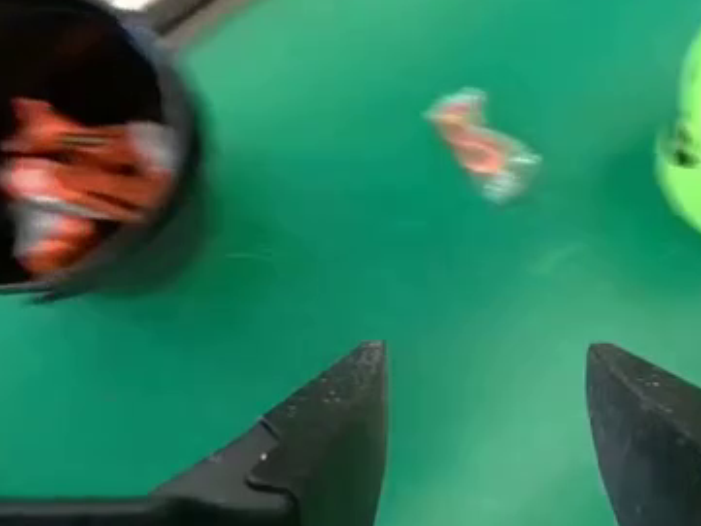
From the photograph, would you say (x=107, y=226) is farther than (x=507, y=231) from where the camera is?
No

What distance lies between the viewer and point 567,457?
357mm

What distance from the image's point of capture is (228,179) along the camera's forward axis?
0.41 meters

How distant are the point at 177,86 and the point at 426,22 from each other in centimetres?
20.4

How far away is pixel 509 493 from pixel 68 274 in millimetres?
257

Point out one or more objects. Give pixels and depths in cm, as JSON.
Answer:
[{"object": "black cup", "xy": [20, 136], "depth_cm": 38.1}]

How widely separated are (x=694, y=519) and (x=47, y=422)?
0.38 metres

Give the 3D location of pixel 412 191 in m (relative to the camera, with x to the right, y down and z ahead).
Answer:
(0.041, -0.046, 0.400)

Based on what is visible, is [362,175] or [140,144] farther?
[362,175]

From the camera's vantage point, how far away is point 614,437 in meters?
0.09

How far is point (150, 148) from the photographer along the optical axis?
1.215 feet

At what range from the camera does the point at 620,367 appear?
0.09 meters

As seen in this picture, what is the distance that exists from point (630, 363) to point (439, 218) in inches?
12.06

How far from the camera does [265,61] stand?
42.8 cm

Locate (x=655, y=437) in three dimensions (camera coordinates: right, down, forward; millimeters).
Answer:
(39, 22, 75)

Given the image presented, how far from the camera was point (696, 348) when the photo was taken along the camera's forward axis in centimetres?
36.6

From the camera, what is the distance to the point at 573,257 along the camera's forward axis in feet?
1.26

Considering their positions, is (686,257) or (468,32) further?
(468,32)
